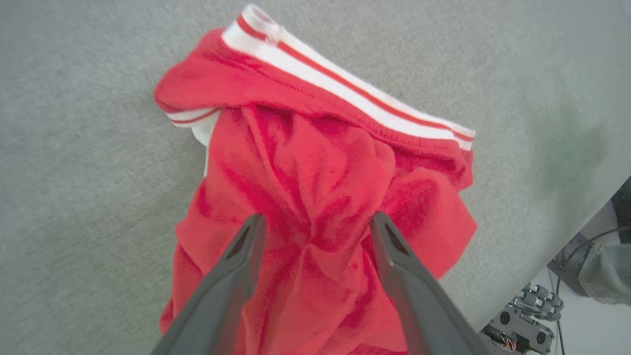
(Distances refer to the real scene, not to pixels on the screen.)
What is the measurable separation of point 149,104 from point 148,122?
0.50 inches

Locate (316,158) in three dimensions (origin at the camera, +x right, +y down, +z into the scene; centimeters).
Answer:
(0.0, -0.9, 11.8)

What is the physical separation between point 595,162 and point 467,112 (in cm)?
19.0

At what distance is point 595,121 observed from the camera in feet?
0.913

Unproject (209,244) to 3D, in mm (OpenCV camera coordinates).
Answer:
(-50, 31, 124)

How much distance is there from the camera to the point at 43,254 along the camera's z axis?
15.3cm

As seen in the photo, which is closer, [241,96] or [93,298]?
[241,96]

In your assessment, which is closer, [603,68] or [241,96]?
[241,96]

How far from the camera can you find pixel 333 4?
211mm

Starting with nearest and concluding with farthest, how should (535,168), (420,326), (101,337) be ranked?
(420,326) → (101,337) → (535,168)

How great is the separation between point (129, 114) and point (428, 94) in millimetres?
223

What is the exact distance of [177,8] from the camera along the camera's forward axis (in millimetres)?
188

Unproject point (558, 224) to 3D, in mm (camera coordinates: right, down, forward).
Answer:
(246, 47, 254)

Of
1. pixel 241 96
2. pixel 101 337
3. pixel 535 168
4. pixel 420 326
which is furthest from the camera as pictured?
pixel 535 168

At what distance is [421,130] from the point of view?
0.148 m

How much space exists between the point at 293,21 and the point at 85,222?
0.645ft

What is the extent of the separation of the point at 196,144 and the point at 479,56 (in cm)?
25.7

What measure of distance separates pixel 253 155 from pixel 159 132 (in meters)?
0.090

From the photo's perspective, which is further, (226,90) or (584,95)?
(584,95)

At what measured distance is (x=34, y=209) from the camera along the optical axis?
0.155 m

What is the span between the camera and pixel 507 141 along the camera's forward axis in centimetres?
23.7

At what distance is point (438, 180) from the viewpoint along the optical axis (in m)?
0.126

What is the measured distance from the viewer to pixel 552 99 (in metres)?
0.260
